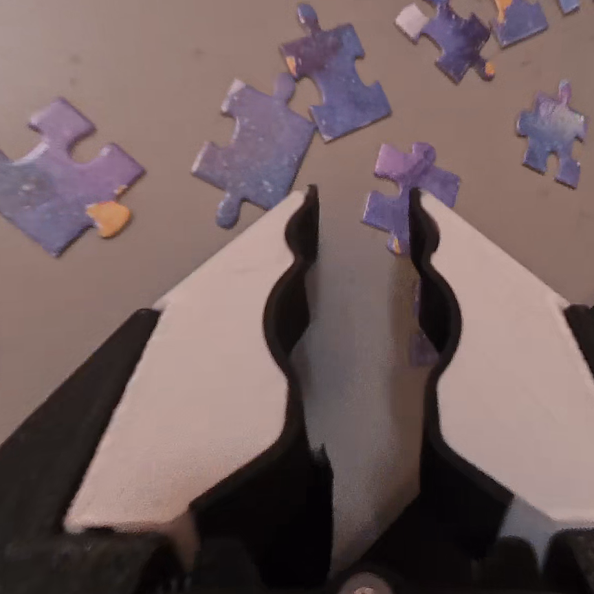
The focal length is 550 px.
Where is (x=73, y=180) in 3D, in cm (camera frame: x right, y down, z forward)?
(-5.4, -3.1, 14.7)

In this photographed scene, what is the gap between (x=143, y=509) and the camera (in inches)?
2.73

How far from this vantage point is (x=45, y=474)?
74mm

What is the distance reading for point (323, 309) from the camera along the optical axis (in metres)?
0.168

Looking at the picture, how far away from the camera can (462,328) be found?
0.289 ft

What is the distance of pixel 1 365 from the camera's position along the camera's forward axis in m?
0.144

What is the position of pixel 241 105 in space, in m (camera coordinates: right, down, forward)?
(-0.014, -0.057, 0.160)

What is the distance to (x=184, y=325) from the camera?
9.4 cm

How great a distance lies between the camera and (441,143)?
182 millimetres

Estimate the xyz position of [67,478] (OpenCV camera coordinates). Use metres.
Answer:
(-0.027, 0.021, 0.074)

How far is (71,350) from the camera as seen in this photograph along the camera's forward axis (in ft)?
0.488

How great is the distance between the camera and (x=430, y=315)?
107 millimetres
